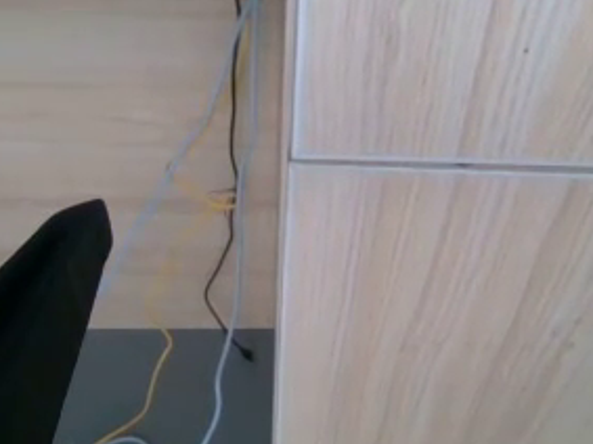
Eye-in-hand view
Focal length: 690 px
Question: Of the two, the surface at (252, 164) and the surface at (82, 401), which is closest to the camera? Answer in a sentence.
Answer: The surface at (252, 164) is the nearer one.

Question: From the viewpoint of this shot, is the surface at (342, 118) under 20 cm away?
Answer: No

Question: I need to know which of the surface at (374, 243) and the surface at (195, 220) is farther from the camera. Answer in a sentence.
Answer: I think the surface at (195, 220).

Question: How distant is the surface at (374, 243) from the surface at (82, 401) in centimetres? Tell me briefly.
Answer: Roughly 89.0 cm.

